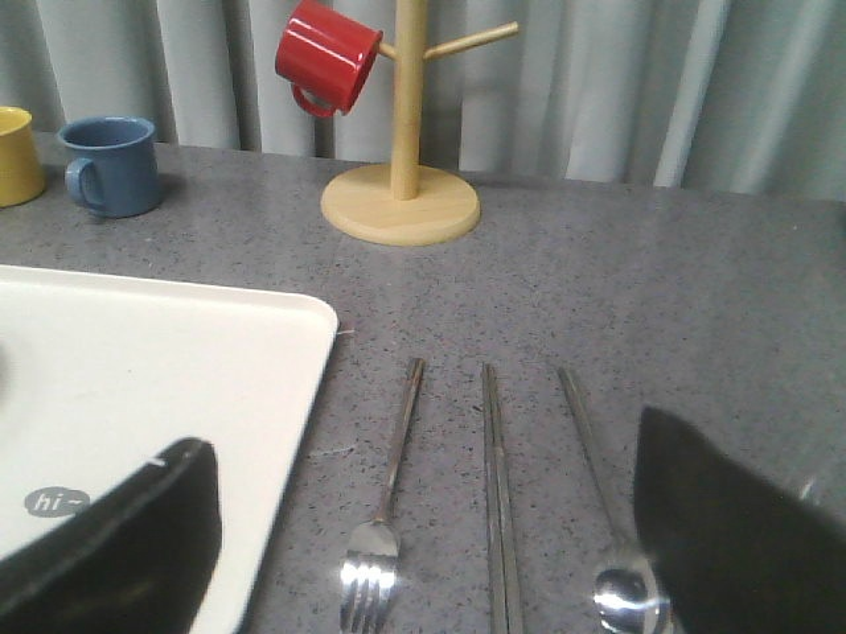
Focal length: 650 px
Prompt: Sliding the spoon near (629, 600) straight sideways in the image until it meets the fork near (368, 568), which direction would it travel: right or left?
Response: left

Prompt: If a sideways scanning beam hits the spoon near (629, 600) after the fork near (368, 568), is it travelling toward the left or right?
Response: right

